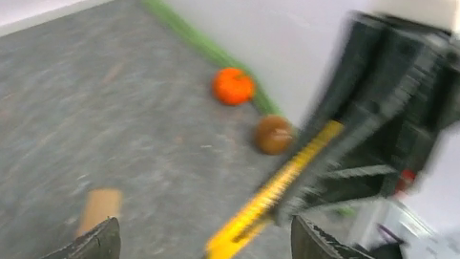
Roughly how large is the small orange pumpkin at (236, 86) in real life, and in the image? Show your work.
Actual size ≈ 8.5 cm
Edges: (213, 86), (254, 86)
Apparent size = 254 − 213 = 41 px
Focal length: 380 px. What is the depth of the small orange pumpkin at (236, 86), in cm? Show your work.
Depth = focal length × actual size ÷ apparent size = 380 × 8.5 ÷ 41 = 78.8 cm
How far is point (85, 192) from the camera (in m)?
0.56
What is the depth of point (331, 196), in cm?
22.6
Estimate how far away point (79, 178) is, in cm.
56.3
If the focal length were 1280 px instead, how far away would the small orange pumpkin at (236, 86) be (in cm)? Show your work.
Depth = focal length × actual size ÷ apparent size = 1280 × 8.5 ÷ 41 = 265.4 cm
